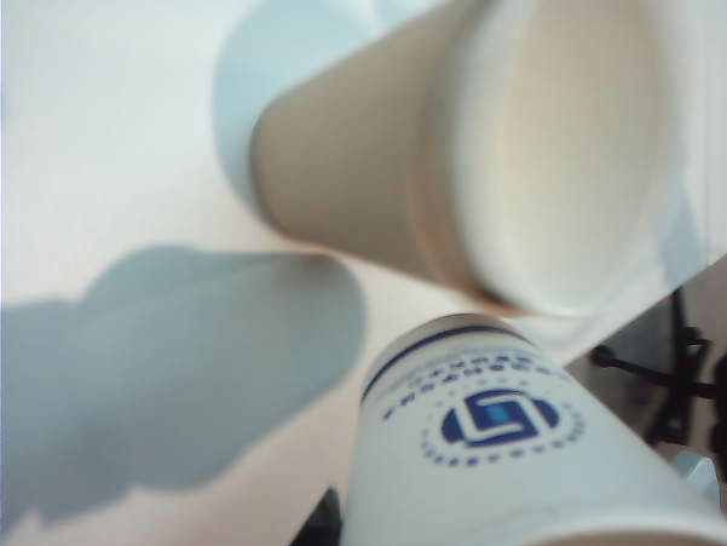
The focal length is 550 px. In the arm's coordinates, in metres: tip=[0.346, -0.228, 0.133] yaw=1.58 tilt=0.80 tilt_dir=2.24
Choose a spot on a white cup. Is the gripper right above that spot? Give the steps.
White cup: at (496, 472)
Where the gripper would land: (165, 395)
Error right in the picture ≈ 0.008 m
Error up in the picture ≈ 0.013 m, after correcting for the viewing angle (in raw pixels, the point is below the landing spot)
Picture right, in the arm's axes = (cos(yaw), sin(yaw)) = (cos(1.58), sin(1.58)) = (-0.009, 1.000)
Picture up, in the arm's axes = (-sin(yaw), cos(yaw)) = (-1.000, -0.009)
Move = error right × picture right + error up × picture up = 0.008 × (-0.009, 1.000) + 0.013 × (-1.000, -0.009) = (-0.013, 0.008) m
Target = tip + move = (0.346, -0.228) + (-0.013, 0.008) = (0.333, -0.220) m
Length of the move = √((-0.013)² + 0.008²) = 0.015 m
Lined up (within 0.02 m)? 0.015 < 0.02, so yes
